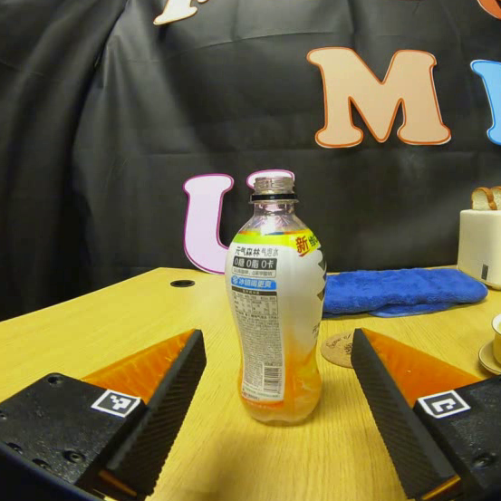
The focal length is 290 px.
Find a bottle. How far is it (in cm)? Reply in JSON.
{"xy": [275, 262], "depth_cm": 13.8}
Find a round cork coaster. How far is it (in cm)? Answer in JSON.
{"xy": [336, 348], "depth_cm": 27.4}
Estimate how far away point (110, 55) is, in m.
0.678
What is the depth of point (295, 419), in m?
0.151
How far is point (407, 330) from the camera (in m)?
0.306
